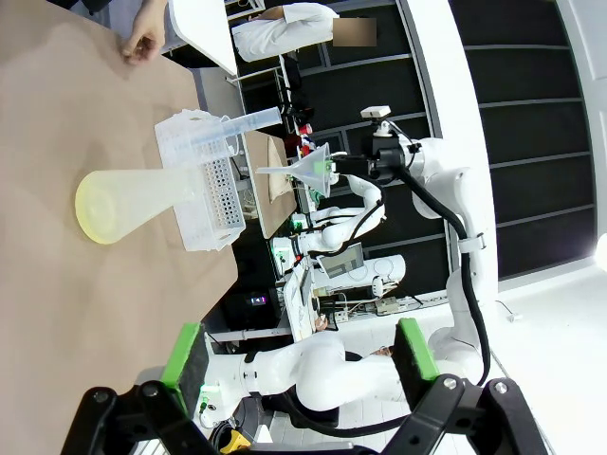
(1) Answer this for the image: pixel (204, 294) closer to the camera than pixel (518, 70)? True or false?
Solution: True.
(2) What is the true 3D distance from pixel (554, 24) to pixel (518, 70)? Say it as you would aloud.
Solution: One hundred twenty centimetres.
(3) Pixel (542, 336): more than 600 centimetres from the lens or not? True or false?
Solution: False.
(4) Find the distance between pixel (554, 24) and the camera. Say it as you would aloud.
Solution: Three hundred forty centimetres.
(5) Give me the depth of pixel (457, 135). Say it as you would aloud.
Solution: Three hundred ninety-nine centimetres.
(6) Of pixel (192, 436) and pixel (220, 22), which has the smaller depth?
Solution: Pixel (192, 436).
